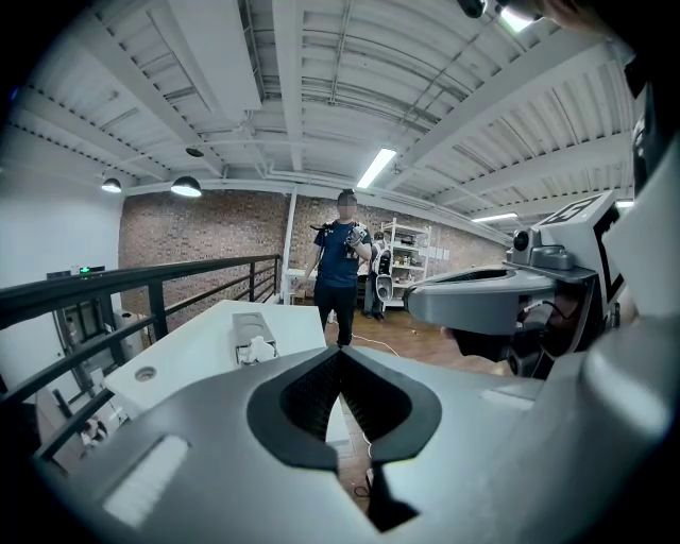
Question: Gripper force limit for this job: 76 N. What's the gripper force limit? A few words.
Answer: 76 N

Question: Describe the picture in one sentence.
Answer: A fisheye view past a dark-tipped gripper shows a person in a dark blue shirt standing in a room with a brick wall, a white table, a black railing and white shelves.

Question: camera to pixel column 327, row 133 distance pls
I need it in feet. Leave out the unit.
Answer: 6.8

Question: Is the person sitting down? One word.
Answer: No

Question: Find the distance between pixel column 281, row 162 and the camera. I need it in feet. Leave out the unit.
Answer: 9.7

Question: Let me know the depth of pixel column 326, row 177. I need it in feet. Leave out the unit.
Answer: 9.5

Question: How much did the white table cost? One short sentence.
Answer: The photo can't tell me its price.

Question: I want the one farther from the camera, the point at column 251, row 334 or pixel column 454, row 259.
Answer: pixel column 454, row 259

